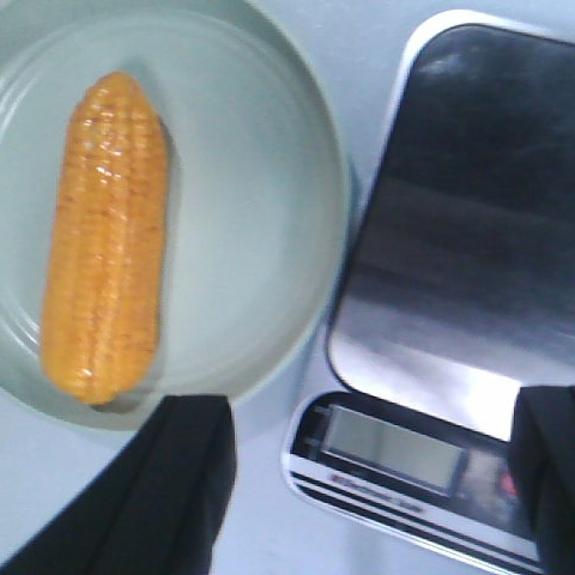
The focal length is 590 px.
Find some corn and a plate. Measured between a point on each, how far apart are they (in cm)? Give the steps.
Corn: at (100, 326), depth ≈ 23.7 cm
Plate: at (259, 174), depth ≈ 25.9 cm
Gap in the image plane ≈ 8.8 cm
Depth gap = 25.9 − 23.7 = 2.2 cm
Distance = √(gap in the image plane² + depth gap²) = √(8.8² + 2.2²) = 9.1 cm
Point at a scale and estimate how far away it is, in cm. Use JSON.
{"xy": [551, 236], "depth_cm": 21.1}
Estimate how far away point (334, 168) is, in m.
0.23
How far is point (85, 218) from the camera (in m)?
0.23
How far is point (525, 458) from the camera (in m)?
0.11
